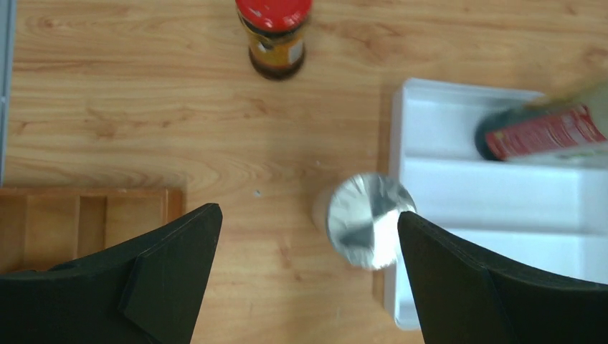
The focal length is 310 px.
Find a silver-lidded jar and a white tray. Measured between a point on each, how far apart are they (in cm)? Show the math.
Silver-lidded jar: pixel (358, 208), depth ≈ 22.4 cm
White tray: pixel (524, 209), depth ≈ 39.4 cm
Gap across the image ≈ 24.2 cm
Depth gap = 39.4 − 22.4 = 17.0 cm
Total distance = √(gap across the image² + depth gap²) = √(24.2² + 17.0²) = 29.6 cm
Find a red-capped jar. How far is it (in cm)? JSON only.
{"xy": [273, 18], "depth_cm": 24.7}
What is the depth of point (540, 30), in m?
0.41
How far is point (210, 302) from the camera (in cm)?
36.0
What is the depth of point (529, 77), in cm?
40.9
